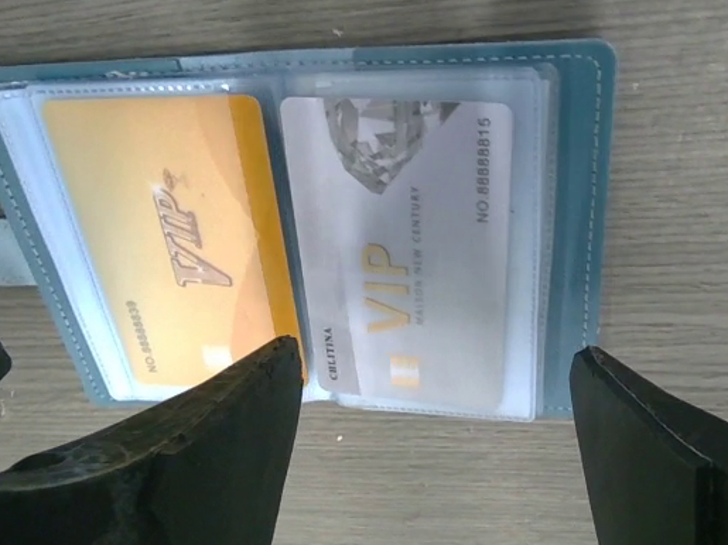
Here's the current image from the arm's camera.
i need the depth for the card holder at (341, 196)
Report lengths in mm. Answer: roughly 150 millimetres
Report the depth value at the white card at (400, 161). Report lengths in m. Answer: roughly 0.143 metres
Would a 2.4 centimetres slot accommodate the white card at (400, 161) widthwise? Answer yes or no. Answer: no
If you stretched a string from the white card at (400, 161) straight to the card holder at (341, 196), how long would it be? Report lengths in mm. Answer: roughly 18 millimetres
